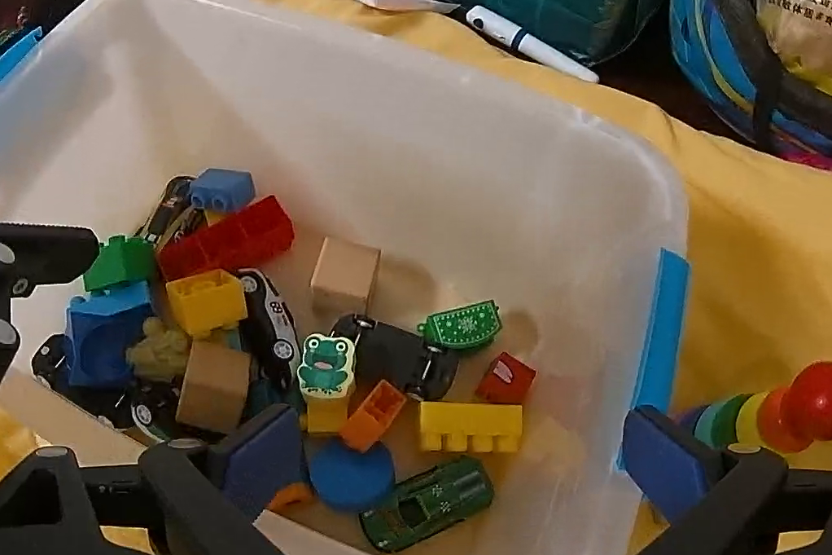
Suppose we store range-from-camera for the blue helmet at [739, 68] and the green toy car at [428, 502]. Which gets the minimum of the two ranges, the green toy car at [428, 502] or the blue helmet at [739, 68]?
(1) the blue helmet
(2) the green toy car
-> (2)
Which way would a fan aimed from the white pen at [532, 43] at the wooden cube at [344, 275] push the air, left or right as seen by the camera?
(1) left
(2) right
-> (1)
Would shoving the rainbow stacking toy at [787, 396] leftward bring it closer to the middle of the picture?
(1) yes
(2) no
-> (1)
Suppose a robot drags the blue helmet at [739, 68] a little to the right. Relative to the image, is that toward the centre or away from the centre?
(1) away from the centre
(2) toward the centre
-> (1)
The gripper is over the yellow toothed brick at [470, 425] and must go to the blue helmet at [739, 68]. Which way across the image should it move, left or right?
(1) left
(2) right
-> (2)
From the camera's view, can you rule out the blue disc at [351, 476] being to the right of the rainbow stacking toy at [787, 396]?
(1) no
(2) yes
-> (2)
